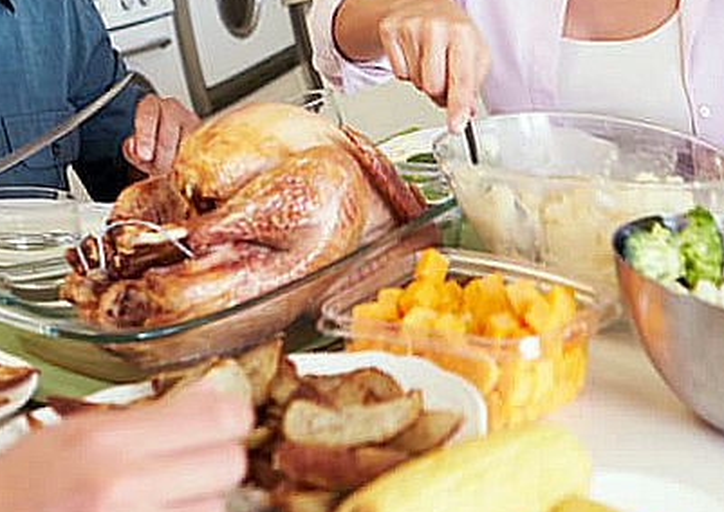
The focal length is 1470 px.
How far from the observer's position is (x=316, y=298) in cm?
73

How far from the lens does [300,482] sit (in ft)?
1.76

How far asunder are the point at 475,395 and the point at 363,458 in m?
0.08

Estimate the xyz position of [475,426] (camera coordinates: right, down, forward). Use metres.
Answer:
(0.04, 0.06, 0.57)

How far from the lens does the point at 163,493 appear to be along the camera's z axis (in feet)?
1.50

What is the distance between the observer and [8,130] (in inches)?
52.7

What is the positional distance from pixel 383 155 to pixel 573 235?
0.40 ft

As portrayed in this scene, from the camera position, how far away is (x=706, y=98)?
4.72ft

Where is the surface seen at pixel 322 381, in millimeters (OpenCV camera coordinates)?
(-16, 50, 598)

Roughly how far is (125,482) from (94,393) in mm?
199

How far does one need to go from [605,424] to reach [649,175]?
22 centimetres

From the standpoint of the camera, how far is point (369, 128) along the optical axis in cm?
144

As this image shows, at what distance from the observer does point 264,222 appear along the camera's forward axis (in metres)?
0.75

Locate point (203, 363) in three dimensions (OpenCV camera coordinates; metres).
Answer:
(-0.07, 0.05, 0.66)

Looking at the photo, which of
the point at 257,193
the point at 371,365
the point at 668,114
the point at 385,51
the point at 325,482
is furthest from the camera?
the point at 668,114

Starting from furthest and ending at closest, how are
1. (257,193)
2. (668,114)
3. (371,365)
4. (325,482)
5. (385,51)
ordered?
(668,114), (385,51), (257,193), (371,365), (325,482)

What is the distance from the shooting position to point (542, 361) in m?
0.65

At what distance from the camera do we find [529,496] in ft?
1.60

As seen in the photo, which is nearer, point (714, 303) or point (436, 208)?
point (714, 303)

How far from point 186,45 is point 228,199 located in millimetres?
1223

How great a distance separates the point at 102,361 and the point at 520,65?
2.69ft

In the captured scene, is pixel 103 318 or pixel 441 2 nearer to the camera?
pixel 103 318

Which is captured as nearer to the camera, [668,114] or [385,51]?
[385,51]
